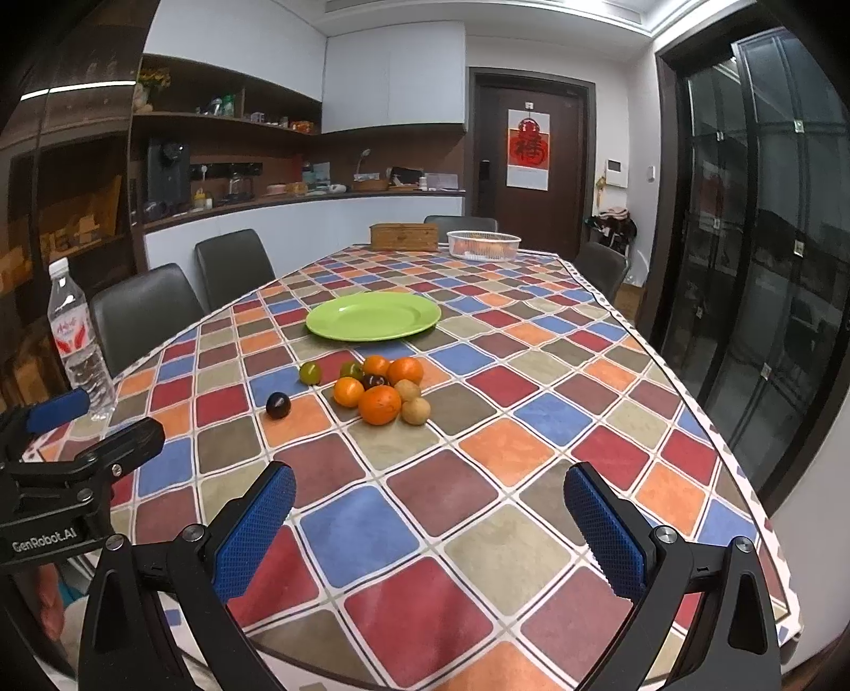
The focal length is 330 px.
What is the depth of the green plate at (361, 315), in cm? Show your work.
Actual span ≈ 21.8 cm
Edge pixels: (306, 319), (440, 313)
Span in the image = √((440 − 306)² + (319 − 313)²) = 134 px
Distance from the camera = focal length × actual span ÷ span in the image = 330 × 21.8 ÷ 134 = 53.7 cm
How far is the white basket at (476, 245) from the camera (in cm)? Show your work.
Actual span ≈ 23.1 cm
Edge pixels: (448, 243), (517, 249)
Span in the image = √((517 − 448)² + (249 − 243)²) = 69 px
Distance from the camera = focal length × actual span ÷ span in the image = 330 × 23.1 ÷ 69 = 110.5 cm
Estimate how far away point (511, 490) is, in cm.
24.1
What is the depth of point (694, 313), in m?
1.372
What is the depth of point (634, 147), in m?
1.642
